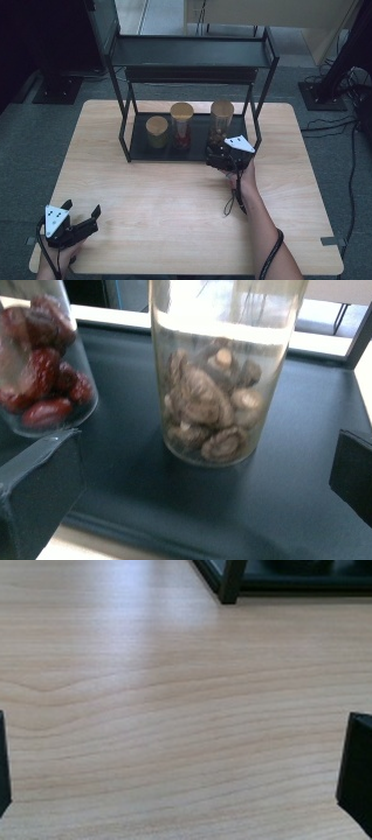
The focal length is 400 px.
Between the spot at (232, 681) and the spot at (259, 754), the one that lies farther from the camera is the spot at (232, 681).
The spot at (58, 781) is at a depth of 145 millimetres.
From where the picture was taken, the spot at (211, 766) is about 163 millimetres away.
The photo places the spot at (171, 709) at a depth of 185 millimetres.
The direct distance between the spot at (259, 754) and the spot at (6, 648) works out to 136 millimetres.
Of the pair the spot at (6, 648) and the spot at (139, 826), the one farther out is the spot at (6, 648).
